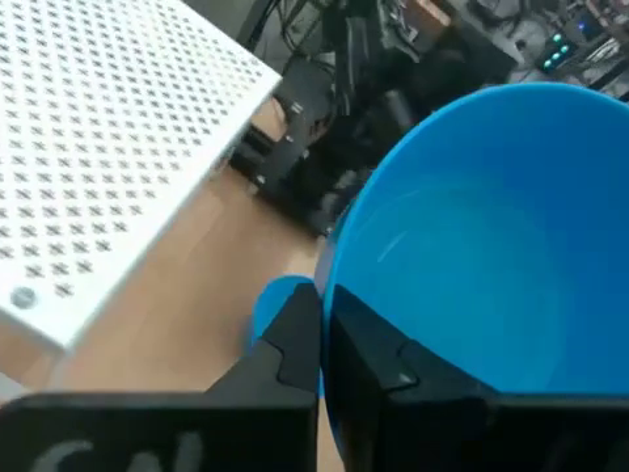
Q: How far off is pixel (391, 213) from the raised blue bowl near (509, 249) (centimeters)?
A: I'd say 5 cm.
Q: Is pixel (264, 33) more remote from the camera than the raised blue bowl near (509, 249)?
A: yes
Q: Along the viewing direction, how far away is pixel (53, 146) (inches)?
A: Pixel (53, 146) sits about 9 in away.
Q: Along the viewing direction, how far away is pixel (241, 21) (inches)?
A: That's 67 in.
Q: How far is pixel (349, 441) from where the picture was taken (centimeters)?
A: It's about 7 cm away.
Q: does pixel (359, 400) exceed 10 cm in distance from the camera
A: no
